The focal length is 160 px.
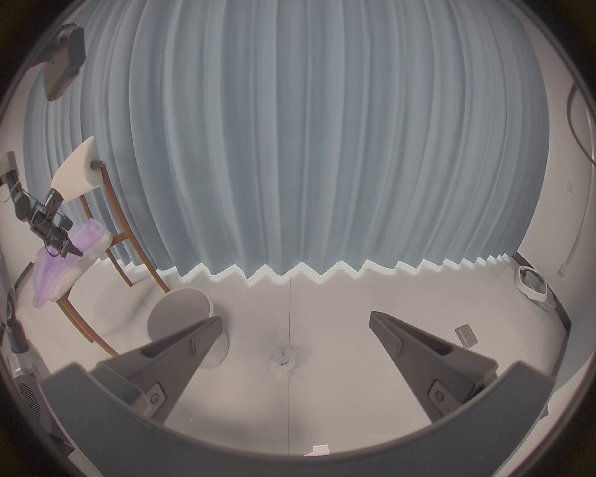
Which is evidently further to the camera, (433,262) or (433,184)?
(433,262)

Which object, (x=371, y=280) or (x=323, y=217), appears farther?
(x=371, y=280)

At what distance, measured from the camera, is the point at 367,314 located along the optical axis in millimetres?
619

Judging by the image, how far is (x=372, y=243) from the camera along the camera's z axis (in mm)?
727

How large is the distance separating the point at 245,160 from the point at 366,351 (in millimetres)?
830

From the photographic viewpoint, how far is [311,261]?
2.665 ft

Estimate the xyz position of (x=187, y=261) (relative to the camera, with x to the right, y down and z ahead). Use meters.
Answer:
(-0.618, 0.119, 0.795)

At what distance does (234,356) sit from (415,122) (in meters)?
1.07

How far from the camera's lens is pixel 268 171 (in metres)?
0.55

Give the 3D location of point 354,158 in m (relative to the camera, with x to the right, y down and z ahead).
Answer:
(0.206, -0.298, 0.526)

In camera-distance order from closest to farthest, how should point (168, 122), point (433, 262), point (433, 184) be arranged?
point (168, 122) < point (433, 184) < point (433, 262)

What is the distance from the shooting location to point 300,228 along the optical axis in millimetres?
719

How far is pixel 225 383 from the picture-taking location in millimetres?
405

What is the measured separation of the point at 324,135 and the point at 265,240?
521 millimetres

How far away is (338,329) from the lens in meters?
0.58

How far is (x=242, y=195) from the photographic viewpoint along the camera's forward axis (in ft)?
1.98

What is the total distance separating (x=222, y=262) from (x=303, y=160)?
0.65 metres

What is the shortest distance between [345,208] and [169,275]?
1.05 metres

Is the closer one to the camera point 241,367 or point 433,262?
point 241,367

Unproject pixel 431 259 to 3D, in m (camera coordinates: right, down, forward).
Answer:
(0.763, 0.109, 0.751)

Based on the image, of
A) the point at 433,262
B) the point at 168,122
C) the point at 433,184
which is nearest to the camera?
the point at 168,122

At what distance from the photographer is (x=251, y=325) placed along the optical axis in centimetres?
60.4

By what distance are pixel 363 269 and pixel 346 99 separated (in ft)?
2.57
